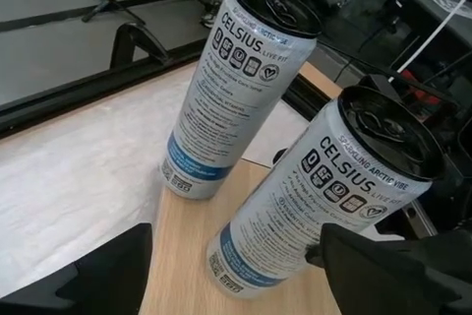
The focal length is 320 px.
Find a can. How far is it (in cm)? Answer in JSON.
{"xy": [260, 44], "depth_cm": 16.1}
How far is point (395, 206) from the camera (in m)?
0.132
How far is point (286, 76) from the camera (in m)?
0.179
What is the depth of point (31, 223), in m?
0.256
